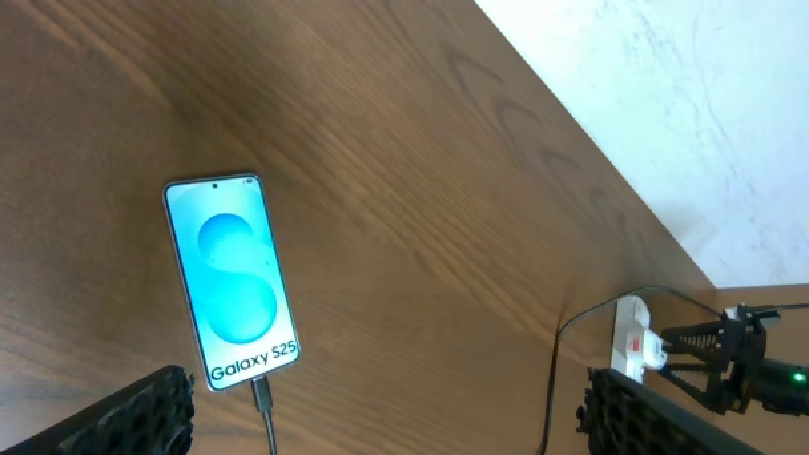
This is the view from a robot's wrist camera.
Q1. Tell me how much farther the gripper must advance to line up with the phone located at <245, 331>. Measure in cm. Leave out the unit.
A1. 17.8

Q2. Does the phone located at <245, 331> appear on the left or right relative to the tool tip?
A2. left

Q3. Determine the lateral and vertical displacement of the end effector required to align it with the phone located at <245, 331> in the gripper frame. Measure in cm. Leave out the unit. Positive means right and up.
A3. (-10.1, -12.3)

